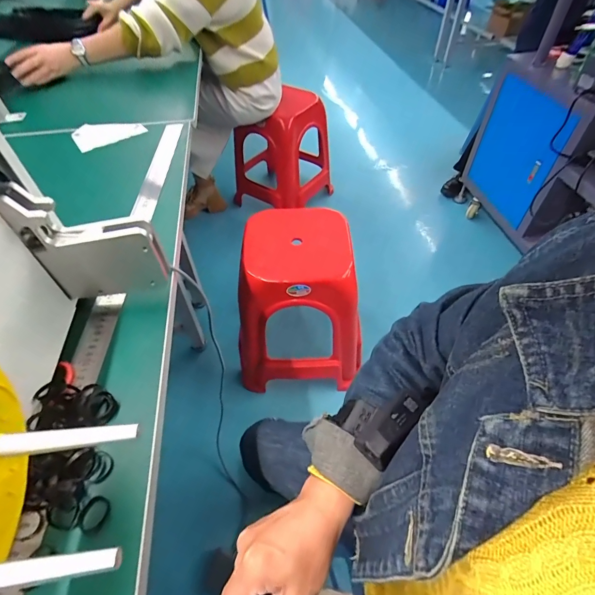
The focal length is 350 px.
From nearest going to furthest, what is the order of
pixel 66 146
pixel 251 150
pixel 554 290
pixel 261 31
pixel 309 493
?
pixel 554 290
pixel 309 493
pixel 66 146
pixel 261 31
pixel 251 150

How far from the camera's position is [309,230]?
0.978 m

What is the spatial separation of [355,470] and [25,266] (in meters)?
0.383

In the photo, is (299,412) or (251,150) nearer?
(299,412)

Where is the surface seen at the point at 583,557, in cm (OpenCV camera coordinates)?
(11.7, 10.6, 14.4)

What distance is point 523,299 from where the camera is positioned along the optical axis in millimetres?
197

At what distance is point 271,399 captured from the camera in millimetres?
1169

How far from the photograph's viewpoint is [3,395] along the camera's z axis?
0.247 m

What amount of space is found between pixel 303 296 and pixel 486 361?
26.94 inches

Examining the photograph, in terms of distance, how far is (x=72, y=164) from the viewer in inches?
28.96

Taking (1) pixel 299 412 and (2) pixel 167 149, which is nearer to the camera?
(2) pixel 167 149

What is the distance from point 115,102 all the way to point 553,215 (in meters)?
1.531

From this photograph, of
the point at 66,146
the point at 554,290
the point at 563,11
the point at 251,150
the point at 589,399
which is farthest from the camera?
the point at 251,150

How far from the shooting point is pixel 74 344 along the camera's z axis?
422 millimetres

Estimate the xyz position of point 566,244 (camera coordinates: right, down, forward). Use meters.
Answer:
(0.164, -0.032, 0.214)

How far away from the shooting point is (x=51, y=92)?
3.309 ft

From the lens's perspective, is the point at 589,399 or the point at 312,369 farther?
the point at 312,369

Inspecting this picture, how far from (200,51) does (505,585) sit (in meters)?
1.454

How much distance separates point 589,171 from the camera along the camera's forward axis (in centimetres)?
110.0

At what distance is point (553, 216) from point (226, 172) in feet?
4.566

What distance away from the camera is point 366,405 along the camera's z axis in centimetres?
33.7

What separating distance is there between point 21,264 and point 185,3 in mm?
1051

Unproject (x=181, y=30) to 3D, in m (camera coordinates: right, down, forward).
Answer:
(-0.340, -0.784, 1.040)
